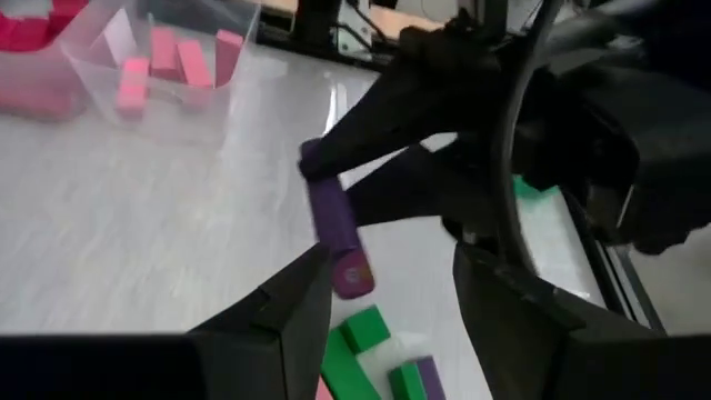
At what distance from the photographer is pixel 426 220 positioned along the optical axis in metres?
0.410

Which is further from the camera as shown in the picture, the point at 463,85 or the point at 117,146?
the point at 117,146

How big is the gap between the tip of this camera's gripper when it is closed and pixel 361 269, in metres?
0.023

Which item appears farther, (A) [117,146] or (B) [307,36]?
(B) [307,36]

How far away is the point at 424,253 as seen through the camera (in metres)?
0.384

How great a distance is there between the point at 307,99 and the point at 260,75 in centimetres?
6.9

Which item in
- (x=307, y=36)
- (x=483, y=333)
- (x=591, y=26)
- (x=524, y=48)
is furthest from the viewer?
(x=307, y=36)

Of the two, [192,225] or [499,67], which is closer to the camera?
[499,67]

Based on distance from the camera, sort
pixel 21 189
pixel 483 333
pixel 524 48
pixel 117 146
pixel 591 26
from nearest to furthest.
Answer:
1. pixel 483 333
2. pixel 524 48
3. pixel 591 26
4. pixel 21 189
5. pixel 117 146

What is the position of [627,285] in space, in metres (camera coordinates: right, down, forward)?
(0.323, 0.099, 0.426)

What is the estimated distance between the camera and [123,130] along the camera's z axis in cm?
36.5

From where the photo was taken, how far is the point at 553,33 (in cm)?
16.0

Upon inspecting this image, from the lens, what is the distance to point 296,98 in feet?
1.517

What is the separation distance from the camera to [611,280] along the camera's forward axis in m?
0.421

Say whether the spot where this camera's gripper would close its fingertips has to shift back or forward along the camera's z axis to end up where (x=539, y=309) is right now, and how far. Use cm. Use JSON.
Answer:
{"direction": "back", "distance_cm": 4.2}

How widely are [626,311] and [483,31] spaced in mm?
408

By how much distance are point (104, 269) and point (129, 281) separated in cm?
2.2

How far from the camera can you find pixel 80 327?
10.36 inches

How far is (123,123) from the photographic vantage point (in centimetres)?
36.3

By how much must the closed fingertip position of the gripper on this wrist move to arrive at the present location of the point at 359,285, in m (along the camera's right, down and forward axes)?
(-0.009, 0.011, 0.021)

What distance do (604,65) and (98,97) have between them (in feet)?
1.305

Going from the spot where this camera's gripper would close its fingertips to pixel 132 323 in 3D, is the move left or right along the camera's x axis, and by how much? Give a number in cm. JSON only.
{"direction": "left", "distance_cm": 18.1}

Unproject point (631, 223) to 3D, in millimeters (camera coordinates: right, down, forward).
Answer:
(101, 8, 131)

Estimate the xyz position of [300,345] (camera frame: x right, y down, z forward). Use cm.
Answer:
(-1.2, 3.1, 7.7)

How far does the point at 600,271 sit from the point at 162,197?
1.619ft

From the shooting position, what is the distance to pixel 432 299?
35.6 cm

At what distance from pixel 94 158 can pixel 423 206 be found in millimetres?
329
